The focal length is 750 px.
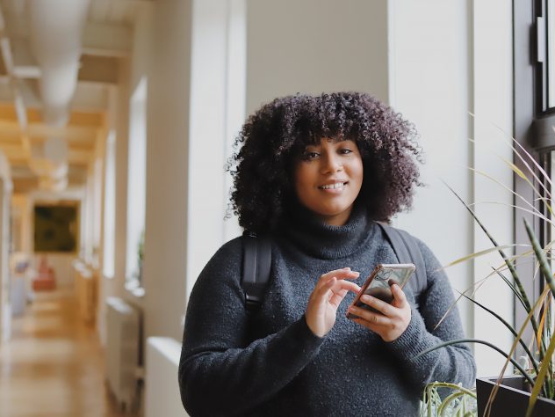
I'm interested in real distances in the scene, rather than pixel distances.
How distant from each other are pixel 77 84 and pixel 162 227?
536 centimetres

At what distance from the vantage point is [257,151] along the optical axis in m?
1.74

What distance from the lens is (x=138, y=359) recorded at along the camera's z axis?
246 inches

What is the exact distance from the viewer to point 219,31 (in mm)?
4399

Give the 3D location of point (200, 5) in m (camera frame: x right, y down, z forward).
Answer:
(-0.45, -1.18, 4.35)

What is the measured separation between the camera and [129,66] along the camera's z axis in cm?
781

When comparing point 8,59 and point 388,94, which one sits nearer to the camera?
point 388,94

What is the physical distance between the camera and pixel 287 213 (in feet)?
5.71

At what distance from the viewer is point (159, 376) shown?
412 centimetres

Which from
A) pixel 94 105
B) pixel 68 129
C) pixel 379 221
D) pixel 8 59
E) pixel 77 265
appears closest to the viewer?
pixel 379 221

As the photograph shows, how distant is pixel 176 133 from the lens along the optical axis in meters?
4.75

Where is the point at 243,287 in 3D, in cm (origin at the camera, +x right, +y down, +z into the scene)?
(-7, 17, 160)

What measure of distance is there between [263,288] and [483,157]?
0.91m

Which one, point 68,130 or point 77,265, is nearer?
point 68,130

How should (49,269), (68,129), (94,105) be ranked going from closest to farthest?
1. (94,105)
2. (68,129)
3. (49,269)

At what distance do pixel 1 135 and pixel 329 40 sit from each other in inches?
479

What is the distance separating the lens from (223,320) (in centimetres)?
157

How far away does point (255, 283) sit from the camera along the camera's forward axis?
5.28ft

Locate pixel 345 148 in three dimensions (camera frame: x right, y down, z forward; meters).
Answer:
(0.15, -0.13, 1.67)

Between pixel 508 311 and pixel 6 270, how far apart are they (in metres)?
9.34

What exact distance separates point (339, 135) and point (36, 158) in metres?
12.1

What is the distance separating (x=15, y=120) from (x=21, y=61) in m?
4.92
